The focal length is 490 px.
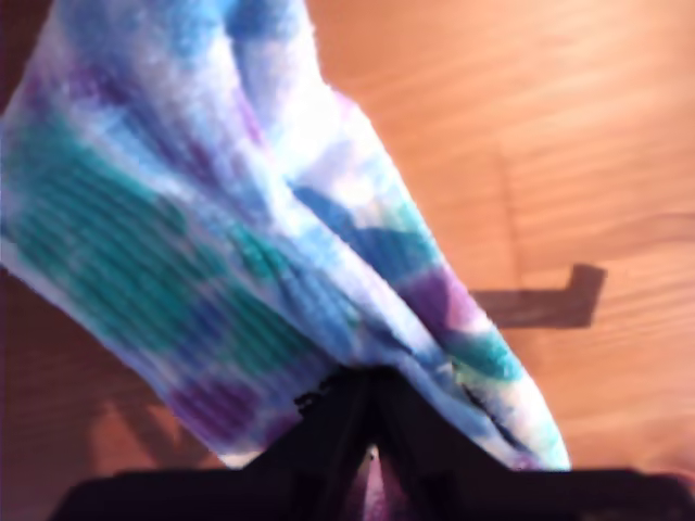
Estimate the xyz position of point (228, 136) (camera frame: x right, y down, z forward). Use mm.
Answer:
(-24, -24, 89)

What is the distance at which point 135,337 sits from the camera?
117 millimetres

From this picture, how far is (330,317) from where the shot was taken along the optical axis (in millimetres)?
105

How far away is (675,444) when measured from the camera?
0.149 m

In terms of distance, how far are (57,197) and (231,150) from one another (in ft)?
0.136

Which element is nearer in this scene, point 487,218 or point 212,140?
point 212,140

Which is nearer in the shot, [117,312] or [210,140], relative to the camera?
[210,140]

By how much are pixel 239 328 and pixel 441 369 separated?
4.7 centimetres

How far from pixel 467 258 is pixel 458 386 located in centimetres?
3.1

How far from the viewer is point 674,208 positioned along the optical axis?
0.111 metres

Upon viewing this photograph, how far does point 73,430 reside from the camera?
0.523 ft

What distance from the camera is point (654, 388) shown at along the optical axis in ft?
0.454

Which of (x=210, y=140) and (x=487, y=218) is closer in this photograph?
(x=210, y=140)

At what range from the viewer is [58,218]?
105 millimetres

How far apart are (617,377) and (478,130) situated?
8.2 centimetres

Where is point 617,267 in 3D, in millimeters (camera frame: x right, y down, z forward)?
(62, -1, 119)

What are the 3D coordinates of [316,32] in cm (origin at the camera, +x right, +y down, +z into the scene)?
(-0.8, -4.6, 9.5)

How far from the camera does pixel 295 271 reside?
0.102 meters

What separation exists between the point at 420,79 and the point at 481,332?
56mm

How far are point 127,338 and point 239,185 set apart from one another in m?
0.052

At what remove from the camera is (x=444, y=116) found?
0.336 feet
